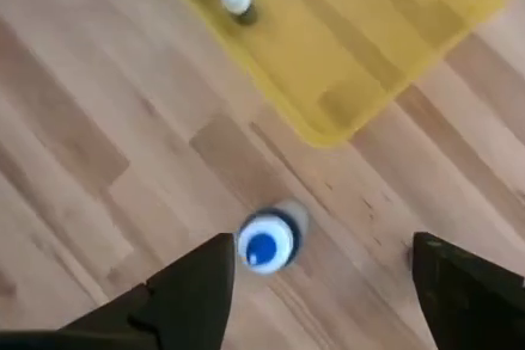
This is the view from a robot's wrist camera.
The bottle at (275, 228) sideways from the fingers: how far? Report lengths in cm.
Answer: 1.7 centimeters to the left
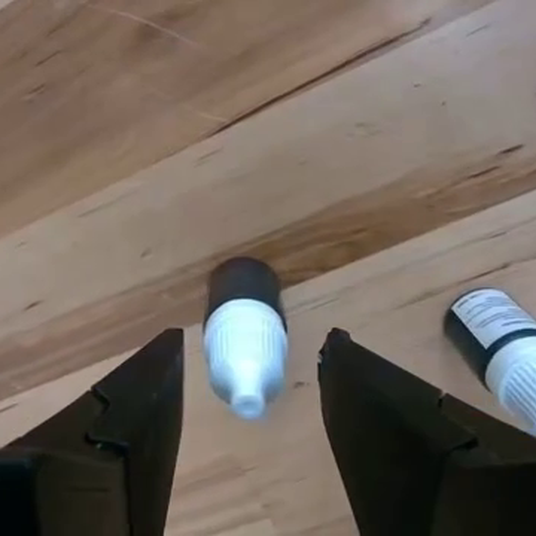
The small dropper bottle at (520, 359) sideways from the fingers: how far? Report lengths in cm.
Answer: 5.5 centimeters to the right
